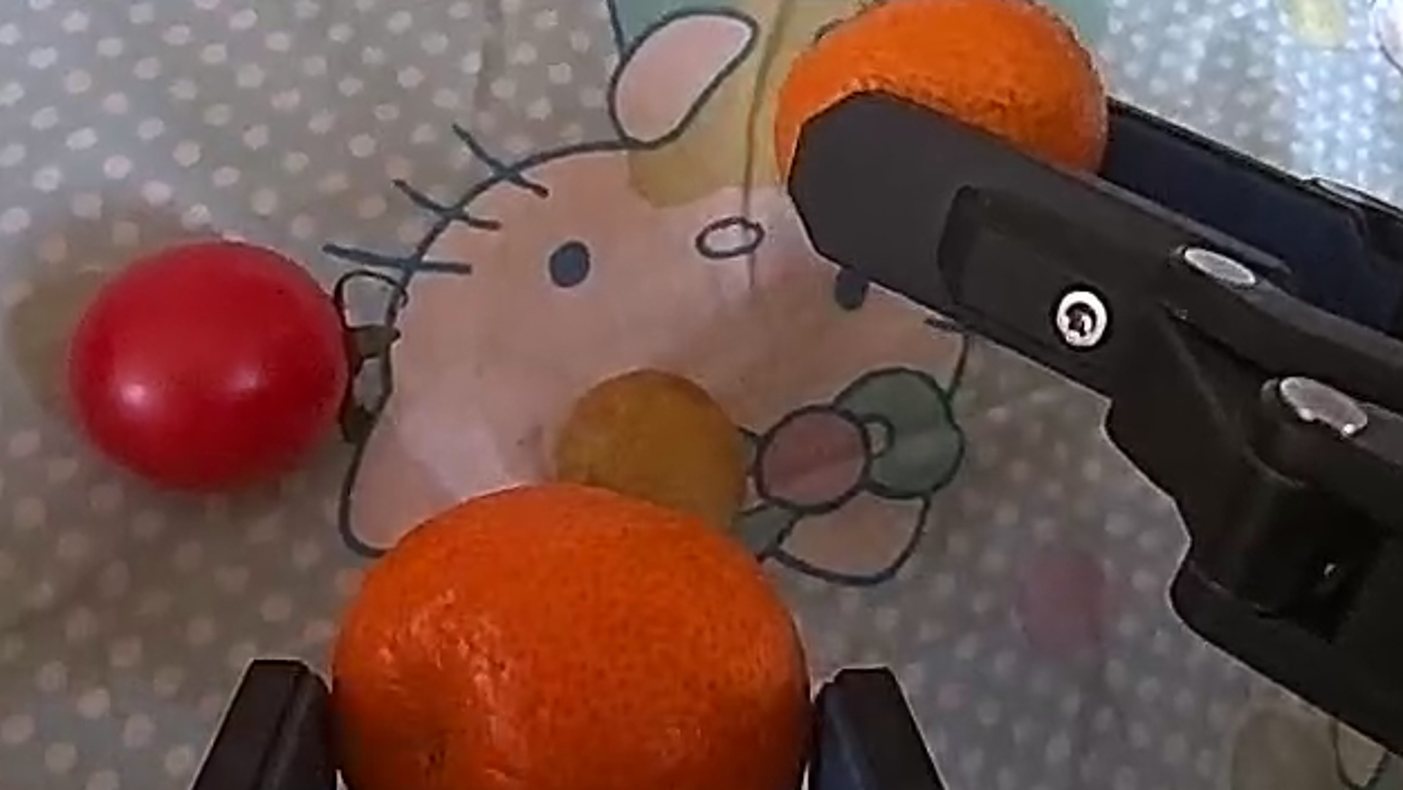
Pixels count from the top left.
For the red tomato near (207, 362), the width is 3.1 cm.
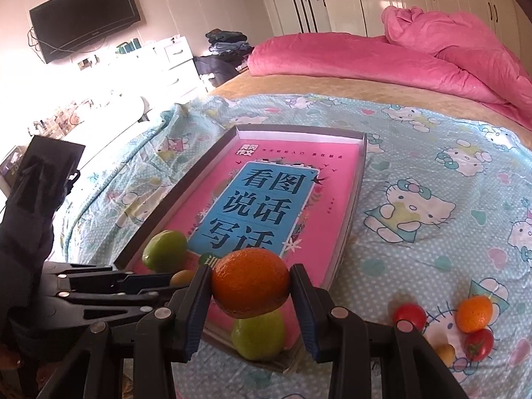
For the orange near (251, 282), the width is 3.9 cm.
